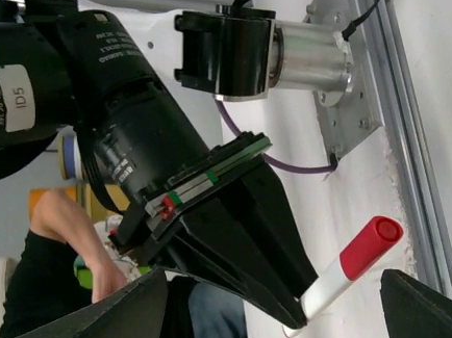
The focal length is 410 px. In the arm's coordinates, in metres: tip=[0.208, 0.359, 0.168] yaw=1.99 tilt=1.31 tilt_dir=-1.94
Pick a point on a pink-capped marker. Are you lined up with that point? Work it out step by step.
Pink-capped marker: pixel (382, 232)
Where the gripper would land if lowered straight down: (341, 271)
Error right in the picture ≈ 0.022 m
Error up in the picture ≈ 0.017 m
Picture right, in the arm's axes = (cos(yaw), sin(yaw)) = (cos(1.99), sin(1.99)) = (-0.407, 0.913)
Picture up, in the arm's axes = (-sin(yaw), cos(yaw)) = (-0.913, -0.407)
Move = error right × picture right + error up × picture up = 0.022 × (-0.407, 0.913) + 0.017 × (-0.913, -0.407) = (-0.024, 0.013) m
Goal = tip + move = (0.208, 0.359) + (-0.024, 0.013) = (0.184, 0.372) m
Distance to move = √((-0.024)² + 0.013²) = 0.027 m
Lined up (within 0.02 m)? 0.027 ≥ 0.02, so no
